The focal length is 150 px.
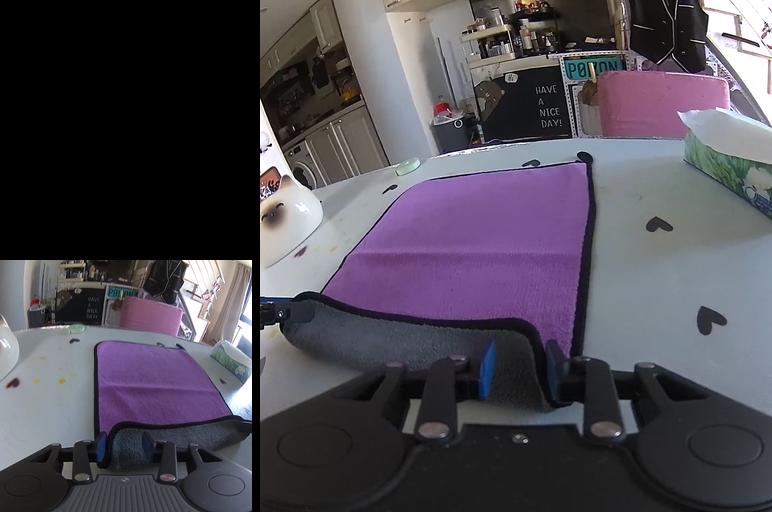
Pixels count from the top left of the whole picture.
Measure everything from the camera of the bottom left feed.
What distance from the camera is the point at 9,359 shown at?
0.710ft

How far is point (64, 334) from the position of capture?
1.214 ft

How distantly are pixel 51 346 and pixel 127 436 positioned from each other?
285 millimetres

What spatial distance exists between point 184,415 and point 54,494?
8.46 inches

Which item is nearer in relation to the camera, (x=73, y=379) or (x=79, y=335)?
(x=73, y=379)

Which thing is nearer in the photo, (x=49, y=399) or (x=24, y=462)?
(x=24, y=462)

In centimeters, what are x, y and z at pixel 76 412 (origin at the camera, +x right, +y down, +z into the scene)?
(-6.8, 3.5, 18.9)

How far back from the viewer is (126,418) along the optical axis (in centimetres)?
19.3

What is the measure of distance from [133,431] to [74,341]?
28.1 centimetres

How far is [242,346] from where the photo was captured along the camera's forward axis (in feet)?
3.788

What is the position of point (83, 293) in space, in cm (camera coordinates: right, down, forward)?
(-48.3, -109.8, 138.7)

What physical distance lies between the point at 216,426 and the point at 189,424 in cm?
5.7

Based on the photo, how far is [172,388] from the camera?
264 mm

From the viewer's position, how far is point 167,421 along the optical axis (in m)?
0.202

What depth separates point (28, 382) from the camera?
213 millimetres

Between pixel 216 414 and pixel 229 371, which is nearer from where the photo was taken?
pixel 216 414

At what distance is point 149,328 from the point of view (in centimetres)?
156.6
